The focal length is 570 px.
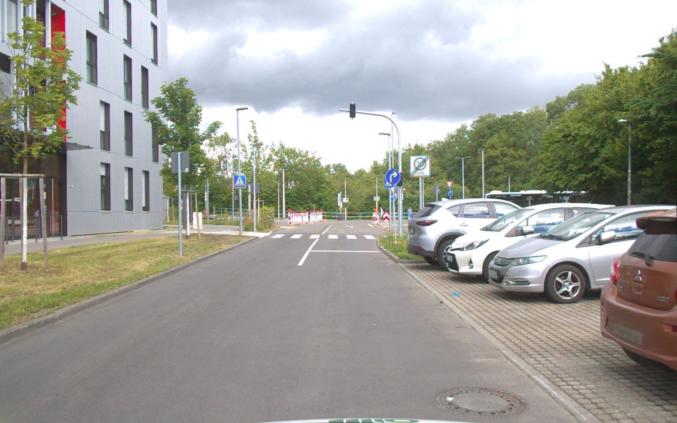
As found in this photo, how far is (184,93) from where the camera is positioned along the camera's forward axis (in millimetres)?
23146

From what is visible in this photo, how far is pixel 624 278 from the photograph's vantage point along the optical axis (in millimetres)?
5114

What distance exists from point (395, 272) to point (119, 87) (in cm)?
2101

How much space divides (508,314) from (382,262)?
8.68 meters

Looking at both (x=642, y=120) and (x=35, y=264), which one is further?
(x=642, y=120)

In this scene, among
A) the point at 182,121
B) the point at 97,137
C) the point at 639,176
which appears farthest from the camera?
the point at 97,137

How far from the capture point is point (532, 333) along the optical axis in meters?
6.80

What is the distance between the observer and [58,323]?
24.8 ft

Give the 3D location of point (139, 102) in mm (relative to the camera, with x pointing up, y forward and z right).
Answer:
(5601, 31605, -11331)

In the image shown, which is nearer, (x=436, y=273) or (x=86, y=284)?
(x=86, y=284)

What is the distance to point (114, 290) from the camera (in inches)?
391

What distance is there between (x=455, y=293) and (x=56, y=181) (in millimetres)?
19114

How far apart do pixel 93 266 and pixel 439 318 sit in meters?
8.79

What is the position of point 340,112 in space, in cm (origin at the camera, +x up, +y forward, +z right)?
(417, 2598, -19)

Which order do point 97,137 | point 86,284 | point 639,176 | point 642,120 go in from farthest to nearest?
point 97,137, point 639,176, point 642,120, point 86,284

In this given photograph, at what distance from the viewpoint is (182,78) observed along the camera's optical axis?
23467 millimetres

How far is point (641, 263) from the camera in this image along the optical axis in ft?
15.8

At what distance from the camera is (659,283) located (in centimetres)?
452

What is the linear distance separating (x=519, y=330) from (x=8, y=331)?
6.05m

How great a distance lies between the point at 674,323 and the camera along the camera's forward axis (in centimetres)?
423

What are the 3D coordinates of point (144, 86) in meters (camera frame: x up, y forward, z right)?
(6.72, 32.91, -11.56)

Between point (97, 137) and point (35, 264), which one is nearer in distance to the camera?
point (35, 264)

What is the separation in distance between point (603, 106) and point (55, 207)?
22.5 metres
